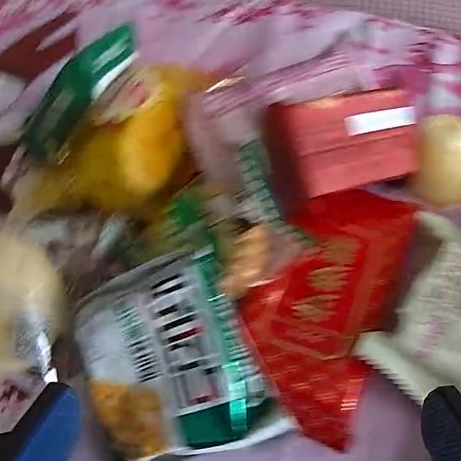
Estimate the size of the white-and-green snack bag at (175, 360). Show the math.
True size: about 6.1 cm
Edge pixels: (146, 262), (203, 453)
Size in pixels = sqrt((203 - 146)^2 + (453 - 262)^2) = 199 px
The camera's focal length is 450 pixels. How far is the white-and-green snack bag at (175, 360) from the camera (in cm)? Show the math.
Distance from the camera = focal length * true size / size in pixels = 450 * 6.1 / 199 = 13.8 cm
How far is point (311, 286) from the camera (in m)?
0.17
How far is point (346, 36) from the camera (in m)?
0.29
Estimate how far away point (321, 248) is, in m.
0.18
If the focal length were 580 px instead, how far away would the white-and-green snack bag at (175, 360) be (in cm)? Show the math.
Distance from the camera = focal length * true size / size in pixels = 580 * 6.1 / 199 = 17.8 cm
